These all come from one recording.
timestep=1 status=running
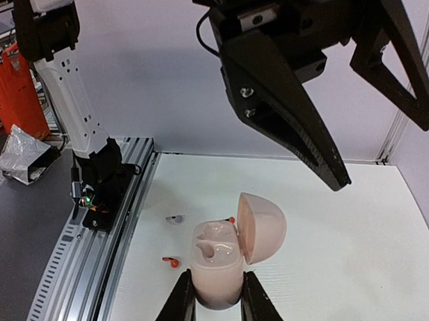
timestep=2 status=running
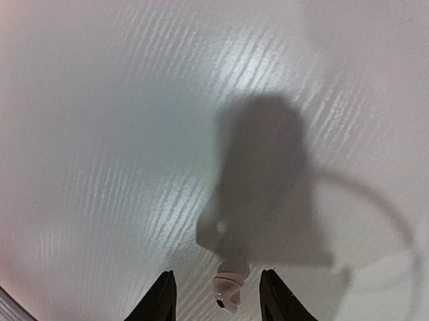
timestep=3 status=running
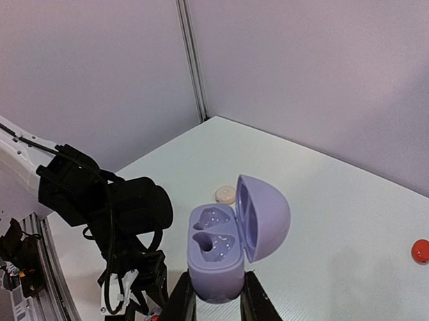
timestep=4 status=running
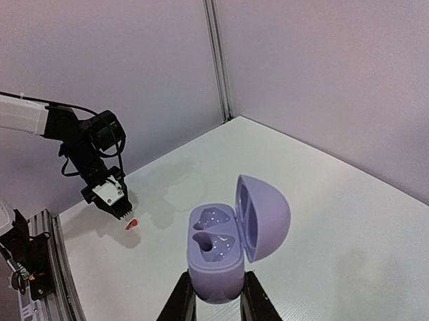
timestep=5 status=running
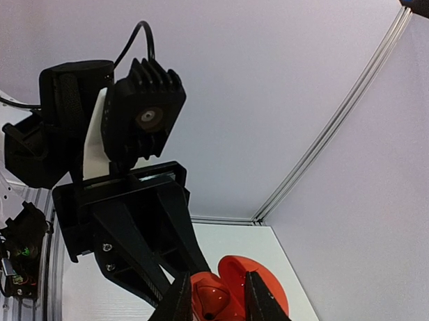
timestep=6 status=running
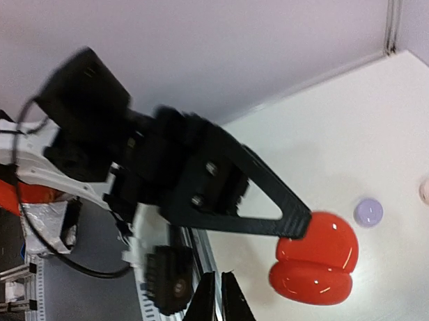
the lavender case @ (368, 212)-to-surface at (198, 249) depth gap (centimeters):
8.4
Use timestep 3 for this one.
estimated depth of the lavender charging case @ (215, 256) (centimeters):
7.9
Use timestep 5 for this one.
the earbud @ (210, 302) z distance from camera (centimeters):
9.4
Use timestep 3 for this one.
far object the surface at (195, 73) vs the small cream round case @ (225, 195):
surface at (195, 73)
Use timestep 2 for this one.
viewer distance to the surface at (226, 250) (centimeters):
11.2
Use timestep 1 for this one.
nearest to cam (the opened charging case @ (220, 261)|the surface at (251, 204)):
opened charging case @ (220, 261)
